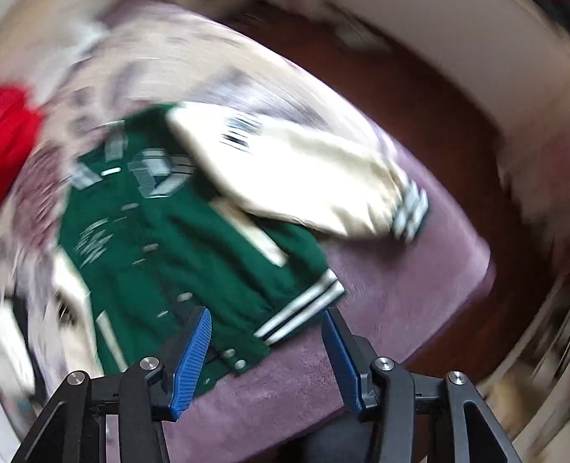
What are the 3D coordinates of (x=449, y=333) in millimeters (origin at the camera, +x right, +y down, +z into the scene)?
(690, 407, 873)

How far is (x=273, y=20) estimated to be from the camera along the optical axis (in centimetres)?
127.3

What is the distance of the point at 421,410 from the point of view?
6.5cm

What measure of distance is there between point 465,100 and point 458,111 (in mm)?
93

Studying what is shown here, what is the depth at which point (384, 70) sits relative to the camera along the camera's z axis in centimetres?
108.7

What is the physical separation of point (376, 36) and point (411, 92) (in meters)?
0.43

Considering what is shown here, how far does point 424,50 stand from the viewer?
0.93m

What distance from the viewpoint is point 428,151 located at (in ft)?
3.19

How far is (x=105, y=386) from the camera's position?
57mm

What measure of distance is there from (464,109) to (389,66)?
1.435ft

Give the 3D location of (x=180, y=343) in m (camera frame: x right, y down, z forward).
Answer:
(-0.037, 0.040, 0.083)

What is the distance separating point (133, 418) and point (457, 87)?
1491 mm

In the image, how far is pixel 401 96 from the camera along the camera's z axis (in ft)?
3.43

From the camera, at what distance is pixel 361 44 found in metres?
1.12

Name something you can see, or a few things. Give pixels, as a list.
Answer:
- jacket (166, 238)
